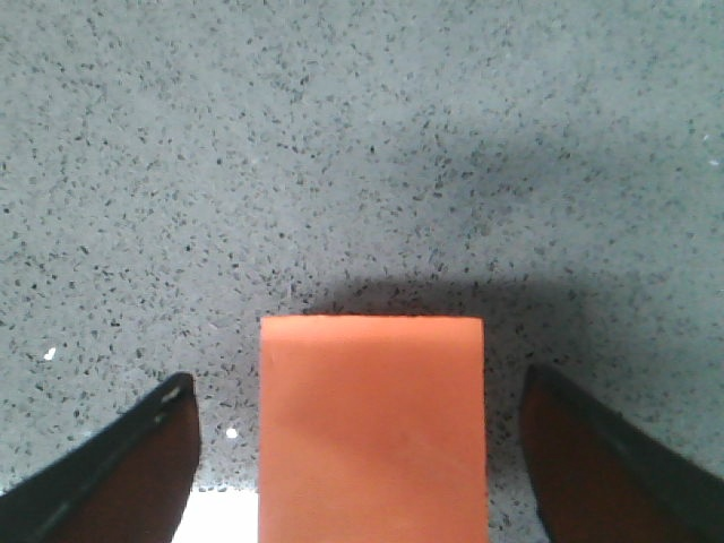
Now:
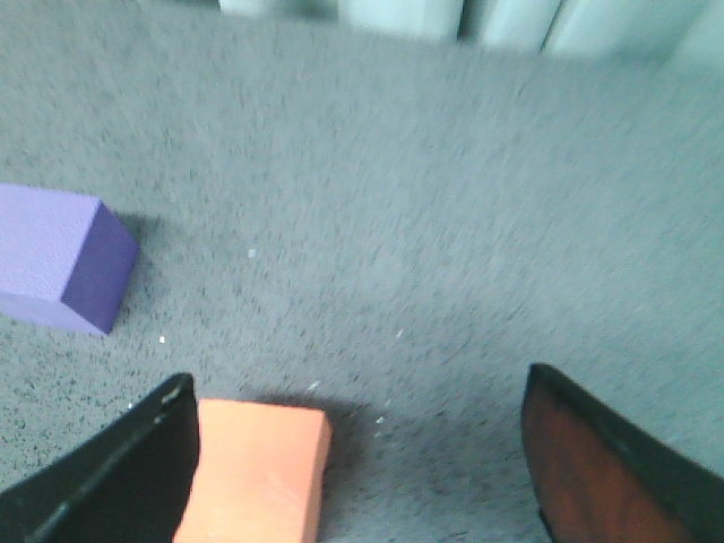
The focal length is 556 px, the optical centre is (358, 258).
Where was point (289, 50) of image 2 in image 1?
out of view
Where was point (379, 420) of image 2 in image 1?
out of view
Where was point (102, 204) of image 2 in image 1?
out of view
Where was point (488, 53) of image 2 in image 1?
out of view
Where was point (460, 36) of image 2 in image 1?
out of view
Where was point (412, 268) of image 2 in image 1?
out of view
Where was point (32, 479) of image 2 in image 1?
on the gripper
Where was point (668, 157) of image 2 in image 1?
out of view
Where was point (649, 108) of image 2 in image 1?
out of view
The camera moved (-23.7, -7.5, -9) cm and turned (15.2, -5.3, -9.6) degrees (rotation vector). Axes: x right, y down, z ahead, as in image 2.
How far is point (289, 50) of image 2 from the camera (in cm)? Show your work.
Match in image 1: out of view, so can't triangulate
Depth ≈ 43.3 cm
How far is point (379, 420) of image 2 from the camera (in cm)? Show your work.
Match in image 1: out of view, so can't triangulate
Depth ≈ 31.5 cm
